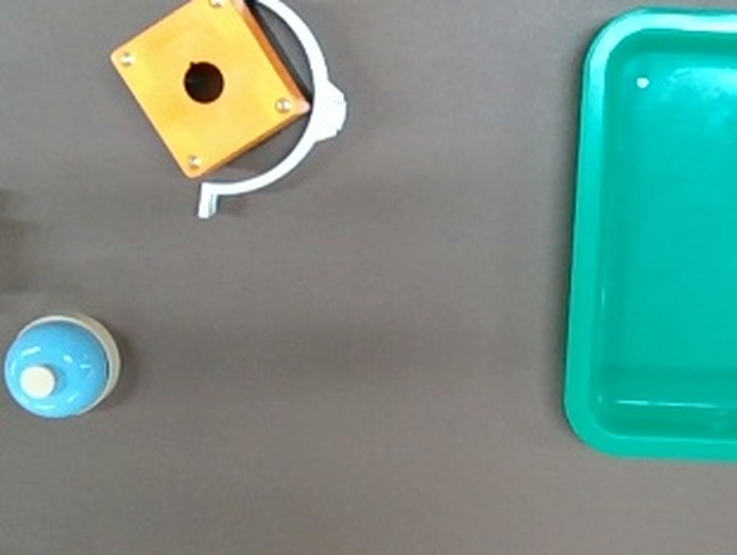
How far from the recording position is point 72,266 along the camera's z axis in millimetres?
592

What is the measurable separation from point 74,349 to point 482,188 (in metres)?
0.262

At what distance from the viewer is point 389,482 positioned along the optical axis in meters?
0.593

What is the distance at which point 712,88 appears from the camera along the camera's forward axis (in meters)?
0.518

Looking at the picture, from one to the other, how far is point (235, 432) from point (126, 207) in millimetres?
156

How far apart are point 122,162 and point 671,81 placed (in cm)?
33.3

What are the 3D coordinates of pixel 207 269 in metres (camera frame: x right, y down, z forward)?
(-0.097, -0.006, 0.581)

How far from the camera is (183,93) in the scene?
1.634ft

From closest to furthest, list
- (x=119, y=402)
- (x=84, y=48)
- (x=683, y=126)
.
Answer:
(x=683, y=126), (x=84, y=48), (x=119, y=402)

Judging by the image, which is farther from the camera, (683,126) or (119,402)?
(119,402)

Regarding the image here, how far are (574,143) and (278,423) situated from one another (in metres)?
0.255

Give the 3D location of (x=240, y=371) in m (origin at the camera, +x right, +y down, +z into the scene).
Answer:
(-0.078, 0.058, 0.591)

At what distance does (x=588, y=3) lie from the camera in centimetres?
51.8

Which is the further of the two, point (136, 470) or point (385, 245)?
point (136, 470)

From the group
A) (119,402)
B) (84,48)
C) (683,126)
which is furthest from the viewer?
(119,402)

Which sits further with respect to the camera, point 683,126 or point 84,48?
point 84,48

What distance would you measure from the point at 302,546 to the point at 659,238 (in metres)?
0.303

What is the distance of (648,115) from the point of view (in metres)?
0.526

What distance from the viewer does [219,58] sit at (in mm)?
491

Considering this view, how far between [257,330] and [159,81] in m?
0.167

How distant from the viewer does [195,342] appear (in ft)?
1.940

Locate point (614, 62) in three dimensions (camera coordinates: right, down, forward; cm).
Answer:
(14.0, -12.2, 50.6)

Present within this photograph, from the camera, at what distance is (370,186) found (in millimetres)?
557
